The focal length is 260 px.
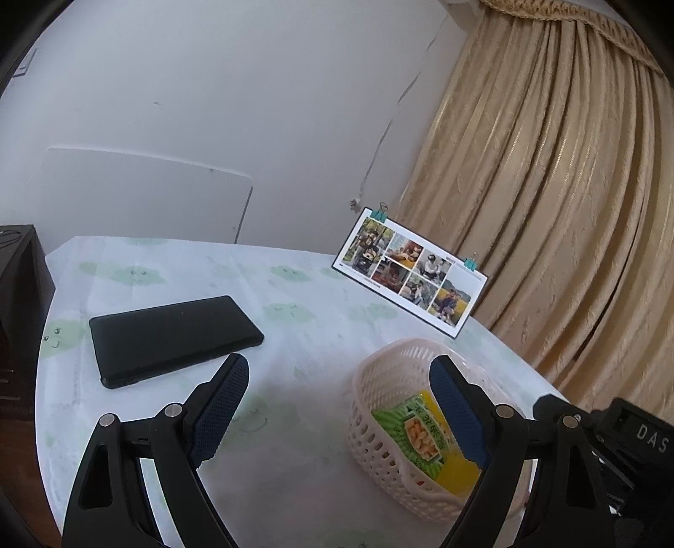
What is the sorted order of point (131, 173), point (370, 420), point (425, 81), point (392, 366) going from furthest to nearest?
point (425, 81) > point (131, 173) > point (392, 366) > point (370, 420)

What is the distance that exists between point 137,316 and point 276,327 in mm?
152

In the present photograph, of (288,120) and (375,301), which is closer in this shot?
(375,301)

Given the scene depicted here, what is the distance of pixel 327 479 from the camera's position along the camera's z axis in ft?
0.483

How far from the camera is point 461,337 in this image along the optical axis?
1.599 feet

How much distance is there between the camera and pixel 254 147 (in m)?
0.729

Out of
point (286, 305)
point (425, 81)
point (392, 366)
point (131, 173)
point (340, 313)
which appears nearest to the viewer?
point (392, 366)

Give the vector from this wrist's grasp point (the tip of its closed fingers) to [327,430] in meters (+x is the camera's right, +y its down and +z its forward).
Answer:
(-0.008, 0.084, 0.058)

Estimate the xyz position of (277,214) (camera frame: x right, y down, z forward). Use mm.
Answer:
(-224, -266, 924)

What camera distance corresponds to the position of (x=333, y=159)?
3.022 ft

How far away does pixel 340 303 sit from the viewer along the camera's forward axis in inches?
15.64

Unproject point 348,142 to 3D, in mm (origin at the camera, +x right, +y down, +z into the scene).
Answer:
(43, -562, 911)

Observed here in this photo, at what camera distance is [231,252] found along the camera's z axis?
0.385 metres

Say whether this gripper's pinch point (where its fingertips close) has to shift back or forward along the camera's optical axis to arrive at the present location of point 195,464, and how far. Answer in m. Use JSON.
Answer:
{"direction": "back", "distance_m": 0.077}

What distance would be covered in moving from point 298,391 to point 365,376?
0.072m

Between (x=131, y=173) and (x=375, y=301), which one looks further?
(x=131, y=173)

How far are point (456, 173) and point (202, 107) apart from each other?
3.392 feet

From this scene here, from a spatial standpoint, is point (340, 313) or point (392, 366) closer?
point (392, 366)

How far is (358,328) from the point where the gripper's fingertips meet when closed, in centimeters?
22.7

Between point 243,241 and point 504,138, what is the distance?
112.3cm

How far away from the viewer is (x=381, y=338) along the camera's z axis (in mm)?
359

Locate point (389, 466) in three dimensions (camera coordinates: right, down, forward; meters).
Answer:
(0.031, 0.108, 0.126)

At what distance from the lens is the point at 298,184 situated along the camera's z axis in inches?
35.44

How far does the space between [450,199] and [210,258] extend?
1.032 meters

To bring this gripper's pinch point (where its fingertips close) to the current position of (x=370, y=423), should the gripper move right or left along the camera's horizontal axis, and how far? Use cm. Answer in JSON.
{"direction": "right", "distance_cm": 1.8}

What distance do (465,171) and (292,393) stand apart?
1.130 m

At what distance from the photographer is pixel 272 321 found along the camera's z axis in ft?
0.938
